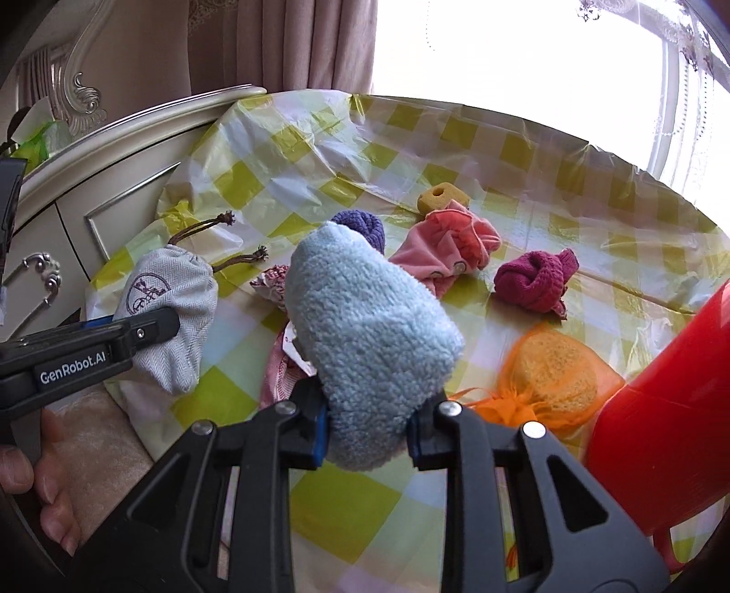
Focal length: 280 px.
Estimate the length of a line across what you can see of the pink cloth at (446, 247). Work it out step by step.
Physical span ≈ 8.2 cm
Opposite edges: (416, 223), (476, 270)
Span in pixels = sqrt((476 - 416)^2 + (270 - 223)^2) = 76 px
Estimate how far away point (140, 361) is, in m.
0.120
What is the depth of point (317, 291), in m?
0.098
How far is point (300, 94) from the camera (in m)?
0.401
